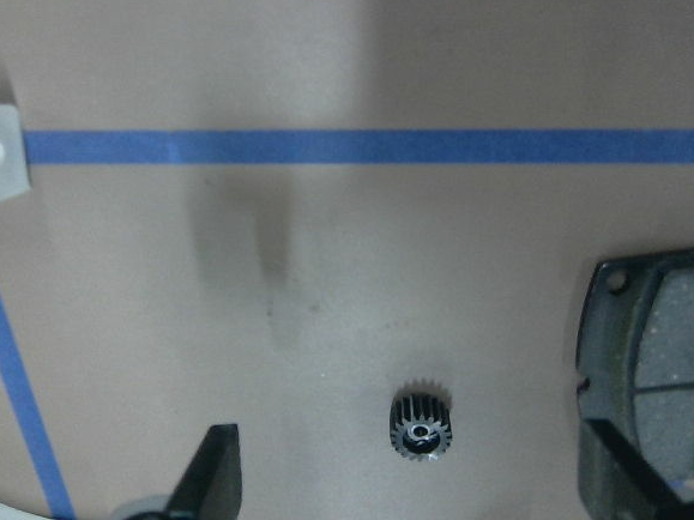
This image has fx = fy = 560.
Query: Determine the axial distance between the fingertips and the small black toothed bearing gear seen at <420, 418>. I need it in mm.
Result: 30 mm.
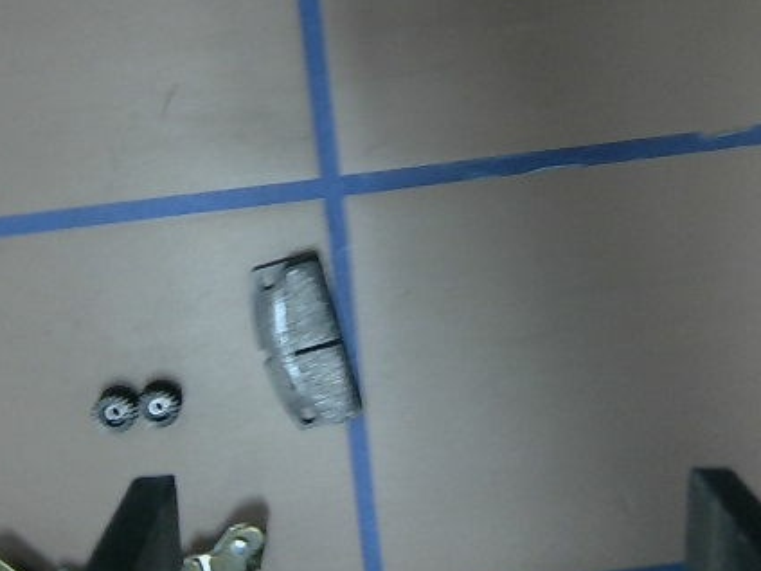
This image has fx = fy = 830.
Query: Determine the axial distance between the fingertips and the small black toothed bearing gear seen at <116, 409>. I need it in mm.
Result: 256 mm.
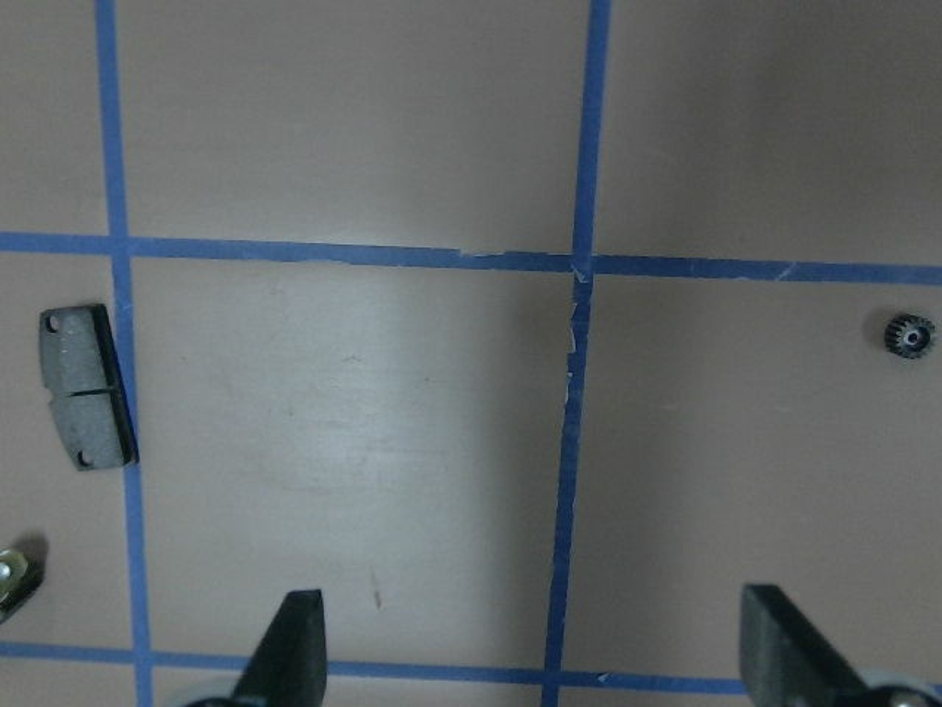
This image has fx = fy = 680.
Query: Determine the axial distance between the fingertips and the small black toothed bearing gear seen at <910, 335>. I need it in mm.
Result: 198 mm.
